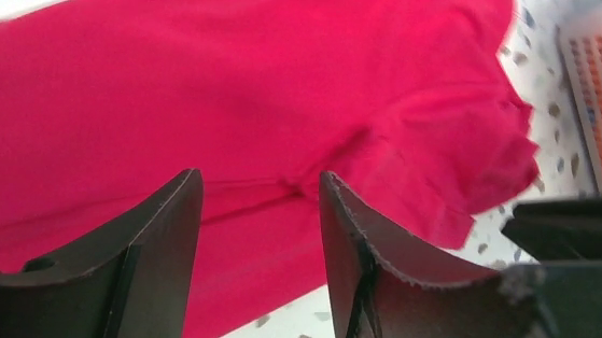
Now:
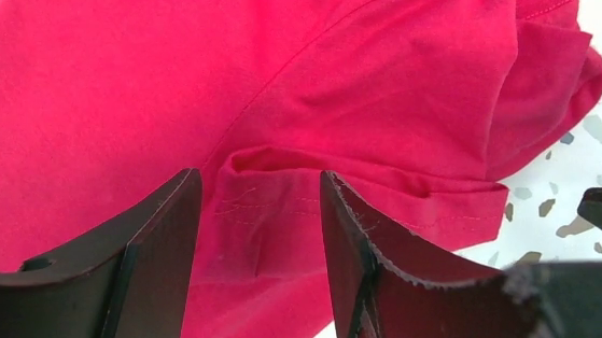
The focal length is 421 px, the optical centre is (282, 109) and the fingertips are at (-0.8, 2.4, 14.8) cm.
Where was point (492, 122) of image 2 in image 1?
[484, 174]
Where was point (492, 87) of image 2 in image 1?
[495, 151]
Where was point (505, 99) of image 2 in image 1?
[491, 164]
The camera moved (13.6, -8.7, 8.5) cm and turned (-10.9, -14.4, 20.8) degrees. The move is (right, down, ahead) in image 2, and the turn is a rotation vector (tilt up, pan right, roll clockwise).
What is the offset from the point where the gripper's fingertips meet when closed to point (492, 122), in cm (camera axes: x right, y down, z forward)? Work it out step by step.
In image 1: (484, 174)
Lens distortion: small
With the camera's turn undone = (484, 174) rotated by (10.9, 14.4, -20.8) degrees = (632, -12)
Shift in x = 632 - 492 = 140 px
Pixels from centre = 632 - 282 = 350 px
Depth = (focal length * move right - pixels from centre * move ahead) / shift = (421 * 13.6 - 350 * 8.5) / 140 = (5725.6 - 2975) / 140 = 2750.6 / 140 = 19.6 cm
Right of the camera = (x - centre x) * depth / focal length = (492 - 282) * 19.6 / 421 = 9.8 cm
Down from the camera = (y - centre y) * depth / focal length = (122 - 109) * 19.6 / 421 = 0.6 cm
Offset = (right, down, depth) - fingertips = (9.8, 0.6, 19.6) - (-0.8, 2.4, 14.8) = (10.6, -1.8, 4.8) cm
Between the fingers? no
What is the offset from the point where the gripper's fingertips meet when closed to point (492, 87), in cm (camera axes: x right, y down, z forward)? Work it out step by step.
In image 1: (495, 151)
Lens distortion: small
With the camera's turn undone = (495, 151) rotated by (10.9, 14.4, -20.8) degrees = (640, -44)
Shift in x = 640 - 492 = 148 px
Pixels from centre = 640 - 282 = 358 px
Depth = (focal length * move right - pixels from centre * move ahead) / shift = (421 * 13.6 - 358 * 8.5) / 148 = (5725.6 - 3043) / 148 = 2682.6 / 148 = 18.1 cm
Right of the camera = (x - centre x) * depth / focal length = (492 - 282) * 18.1 / 421 = 9.0 cm
Down from the camera = (y - centre y) * depth / focal length = (87 - 109) * 18.1 / 421 = -0.9 cm
Offset = (right, down, depth) - fingertips = (9.0, -0.9, 18.1) - (-0.8, 2.4, 14.8) = (9.8, -3.3, 3.3) cm
Between the fingers? no
